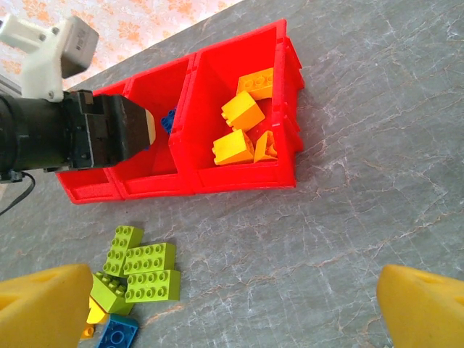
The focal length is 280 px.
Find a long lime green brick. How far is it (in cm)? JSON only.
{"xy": [160, 286], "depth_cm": 31.1}
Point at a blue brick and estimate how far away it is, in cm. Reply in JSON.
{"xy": [119, 331], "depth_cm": 30.7}
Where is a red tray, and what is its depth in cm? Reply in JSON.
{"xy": [197, 83], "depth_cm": 34.1}
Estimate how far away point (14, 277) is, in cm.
49.3
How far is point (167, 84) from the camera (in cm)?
41.4
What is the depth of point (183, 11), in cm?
56.6
